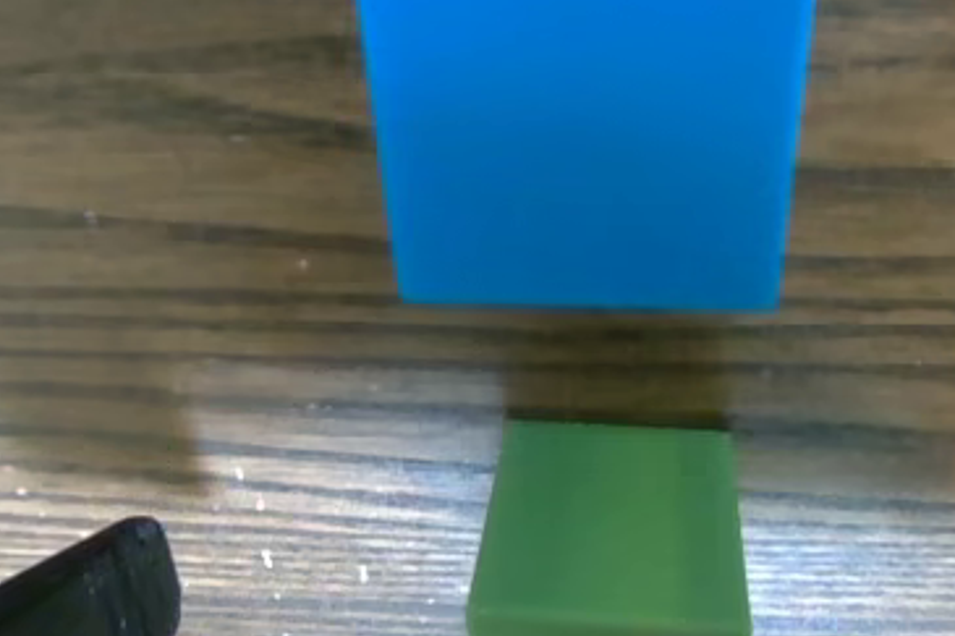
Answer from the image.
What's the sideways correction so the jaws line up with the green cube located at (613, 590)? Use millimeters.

3 right

